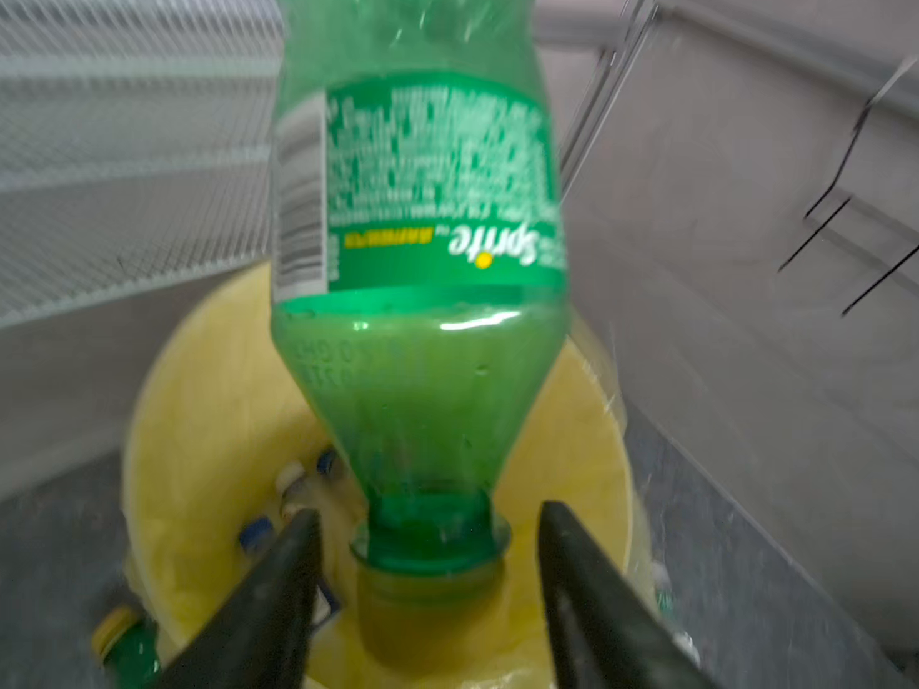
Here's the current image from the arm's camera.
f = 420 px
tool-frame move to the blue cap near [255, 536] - 16.4 cm left, then 28.2 cm down, then 20.0 cm forward
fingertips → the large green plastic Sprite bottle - 8.4 cm
